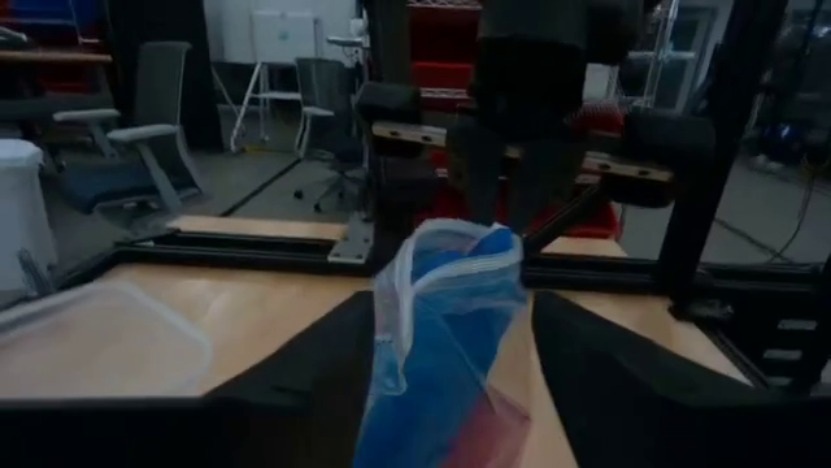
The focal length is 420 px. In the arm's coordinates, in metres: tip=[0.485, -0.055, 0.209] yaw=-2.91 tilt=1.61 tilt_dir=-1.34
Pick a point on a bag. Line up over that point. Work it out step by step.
Bag: at (442, 339)
Where the gripper would land: below the picture
Offset right in the picture ≈ -0.002 m
Offset up in the picture ≈ 0.012 m
Picture right, in the arm's axes = (cos(yaw), sin(yaw)) = (cos(-2.91), sin(-2.91)) = (-0.973, -0.230)
Picture up, in the arm's axes = (-sin(yaw), cos(yaw)) = (0.230, -0.973)
Move = offset right × picture right + offset up × picture up = -0.002 × (-0.973, -0.230) + 0.012 × (0.230, -0.973) = (0.005, -0.011) m
Goal = tip + move = (0.485, -0.055) + (0.005, -0.011) = (0.490, -0.066) m
Length of the move = √(0.005² + (-0.011)²) = 0.012 m
Lined up to begin with (within 0.02 m)? 0.012 < 0.02, so yes
